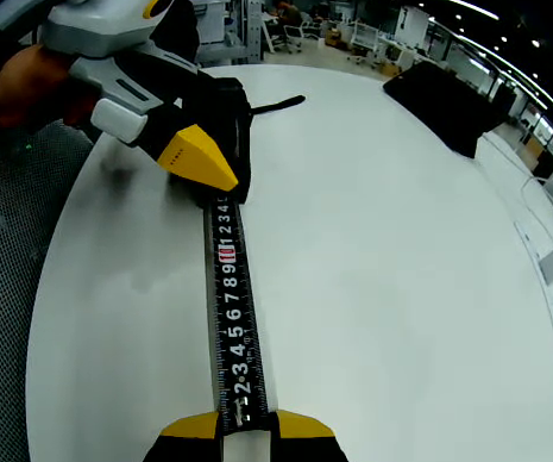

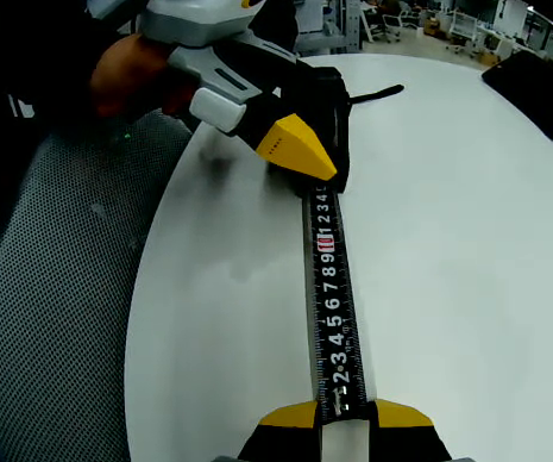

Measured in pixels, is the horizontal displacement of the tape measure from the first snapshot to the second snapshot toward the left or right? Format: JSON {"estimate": "right"}
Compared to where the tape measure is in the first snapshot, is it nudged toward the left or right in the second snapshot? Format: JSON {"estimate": "right"}
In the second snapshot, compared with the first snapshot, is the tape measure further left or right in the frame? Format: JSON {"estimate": "right"}
